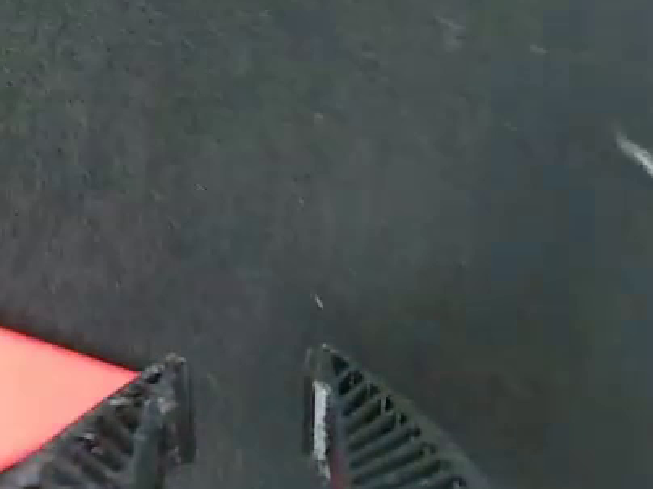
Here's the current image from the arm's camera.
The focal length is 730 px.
the surface at (298, 154) camera distance ... 8 inches
dist the surface at (139, 404) to the surface at (75, 179) ... 3 inches
the surface at (451, 401) camera distance ... 8 inches
estimated depth of the surface at (466, 205) ... 8 inches
sensor-to-surface at (139, 404) distance ... 4 inches
